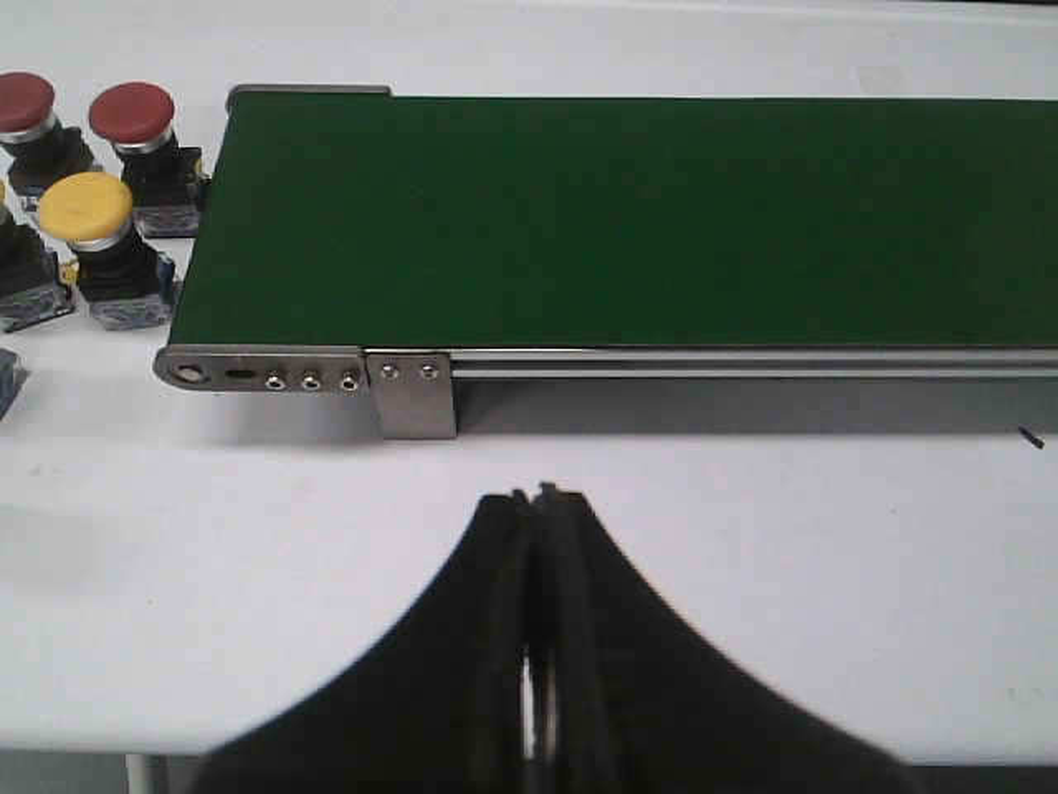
<question>Let's figure out how wide the red button near column 129, row 111 is.</question>
<answer>0.037 m</answer>
